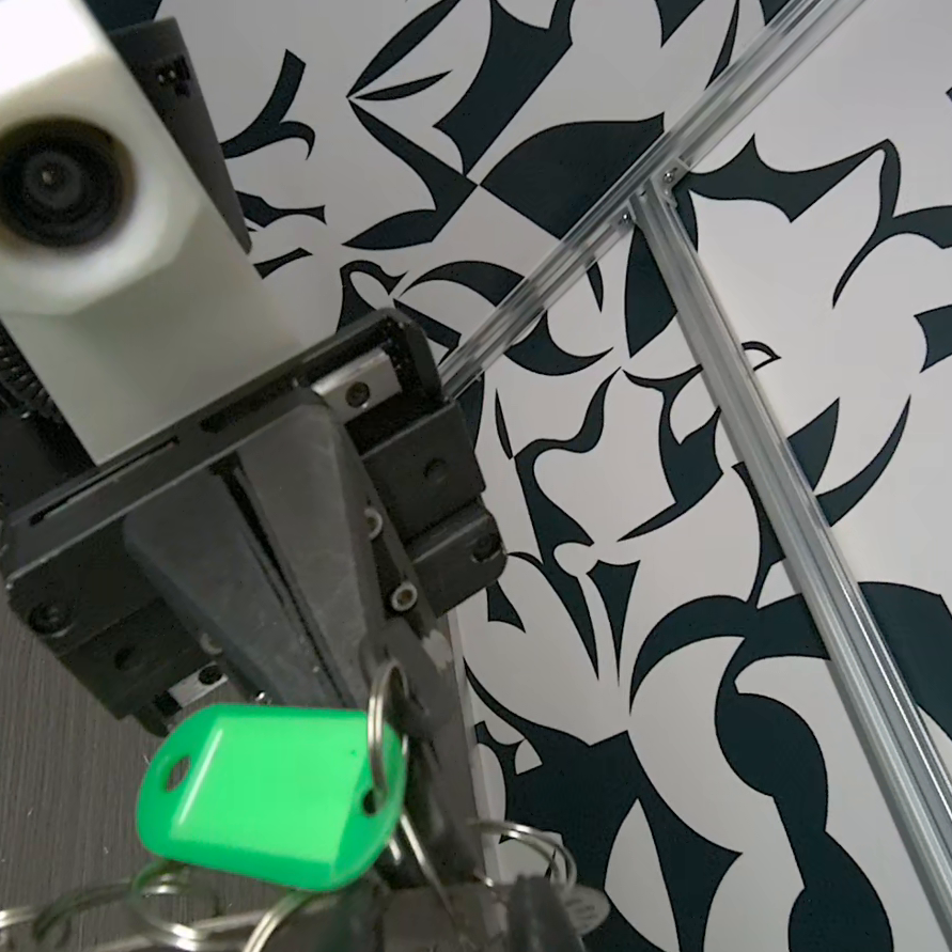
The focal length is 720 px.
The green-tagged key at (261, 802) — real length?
~37 mm

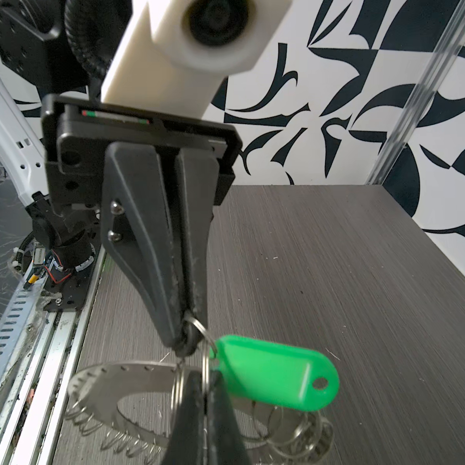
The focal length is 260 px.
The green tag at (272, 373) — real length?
~43 mm

